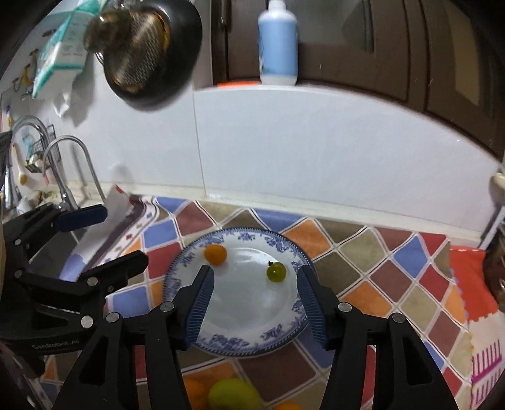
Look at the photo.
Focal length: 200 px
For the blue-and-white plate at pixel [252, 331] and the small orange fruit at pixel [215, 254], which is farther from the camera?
The small orange fruit is further.
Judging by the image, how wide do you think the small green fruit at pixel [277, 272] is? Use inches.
I'd put it at 1.1 in.
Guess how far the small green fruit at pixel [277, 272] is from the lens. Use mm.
Estimated at 262 mm.
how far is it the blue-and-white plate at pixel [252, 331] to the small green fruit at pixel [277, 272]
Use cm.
It's about 8.9 cm.
